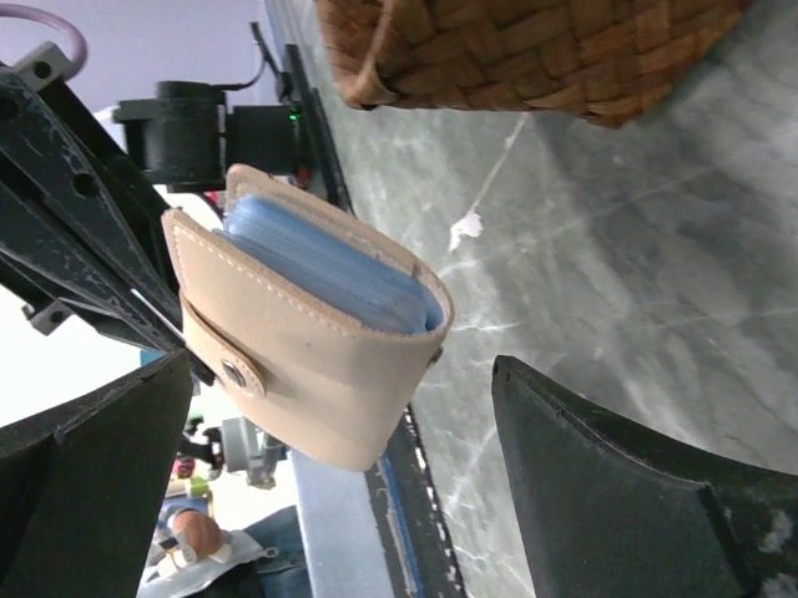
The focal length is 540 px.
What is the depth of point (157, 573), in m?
1.05
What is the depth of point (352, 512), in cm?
47.9
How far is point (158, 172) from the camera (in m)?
0.42
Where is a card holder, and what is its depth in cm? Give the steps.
Pixel: (318, 373)
Edges: (167, 240), (415, 386)
Size in the image = √((415 - 167)² + (386 - 240)²) = 288 px
True size ≈ 7.5 cm
Depth = focal length × true size / size in the image = 540 × 7.5 / 288 = 14.1 cm
